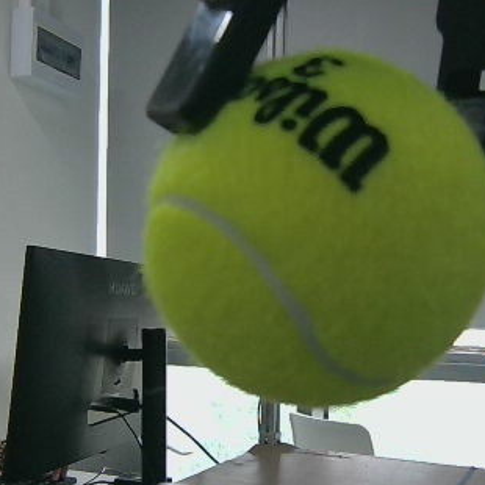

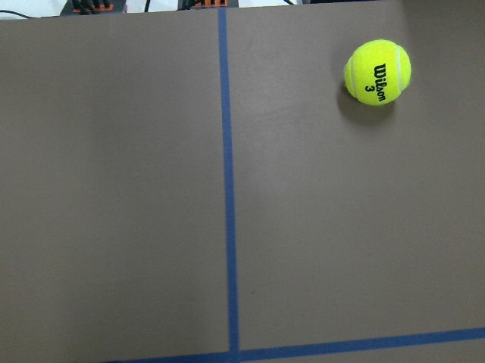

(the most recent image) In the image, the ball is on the right.
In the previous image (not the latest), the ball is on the right.
